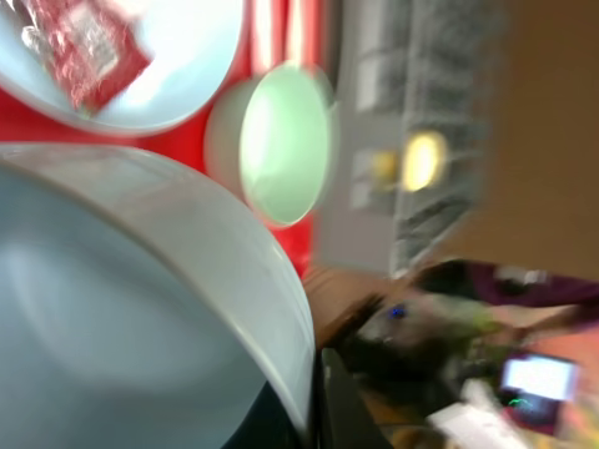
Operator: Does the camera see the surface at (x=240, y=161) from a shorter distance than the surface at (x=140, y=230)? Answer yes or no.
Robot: No.
